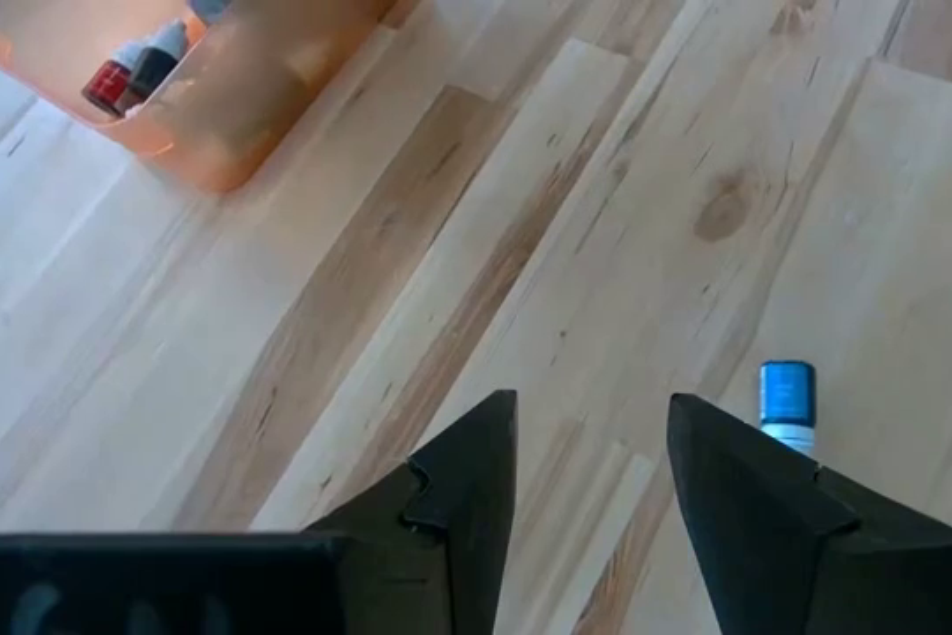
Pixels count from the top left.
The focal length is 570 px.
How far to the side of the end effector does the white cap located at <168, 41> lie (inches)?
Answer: left by 8.5
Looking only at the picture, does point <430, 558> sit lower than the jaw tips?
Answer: yes
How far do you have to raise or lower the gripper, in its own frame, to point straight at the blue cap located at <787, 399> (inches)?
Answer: down by 1.6
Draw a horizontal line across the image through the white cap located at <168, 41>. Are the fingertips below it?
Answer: yes
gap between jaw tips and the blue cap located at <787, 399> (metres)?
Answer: 0.122
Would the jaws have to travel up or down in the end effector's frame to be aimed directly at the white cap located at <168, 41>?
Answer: up
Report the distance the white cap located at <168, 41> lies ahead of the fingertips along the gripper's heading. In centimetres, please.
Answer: 23.9
